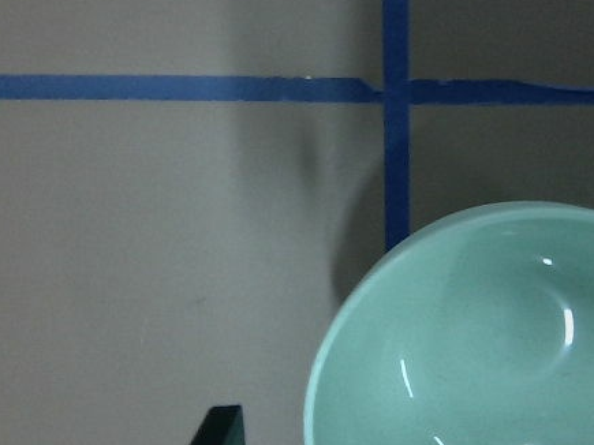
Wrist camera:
left or right from the gripper to the green bowl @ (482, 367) = right
the green bowl approach depth from the jaw tips = 3.7 in
